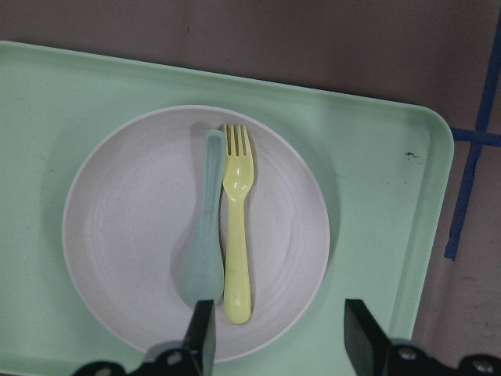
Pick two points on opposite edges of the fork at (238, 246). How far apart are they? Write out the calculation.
True size ≈ 16.2 cm
Endpoints: (238, 125), (238, 323)
Apparent size = 323 − 125 = 198 px
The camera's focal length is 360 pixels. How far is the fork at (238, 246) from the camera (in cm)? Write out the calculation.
Distance = focal length × true size ÷ apparent size = 360 × 16.2 ÷ 198 = 29.5 cm
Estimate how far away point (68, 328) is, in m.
0.307
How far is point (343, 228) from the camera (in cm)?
30.5
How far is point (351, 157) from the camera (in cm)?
29.6
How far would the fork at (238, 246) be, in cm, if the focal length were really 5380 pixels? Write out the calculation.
Distance = focal length × true size ÷ apparent size = 5380 × 16.2 ÷ 198 = 440.2 cm
